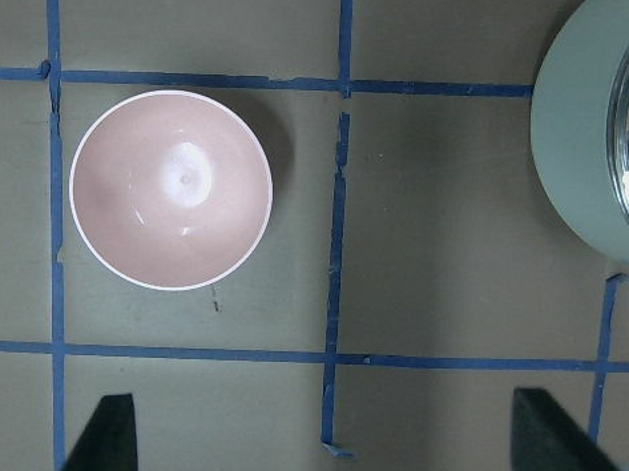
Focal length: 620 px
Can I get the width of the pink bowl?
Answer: 147 millimetres
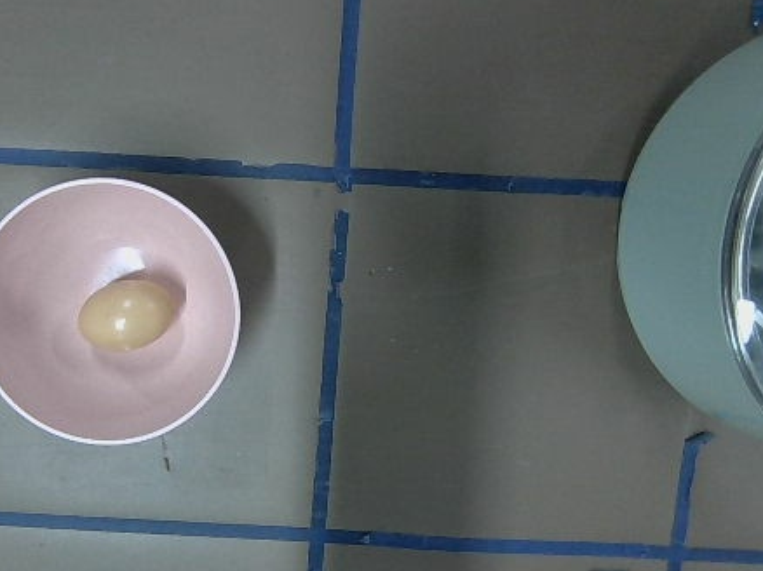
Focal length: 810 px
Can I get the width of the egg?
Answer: 55 millimetres
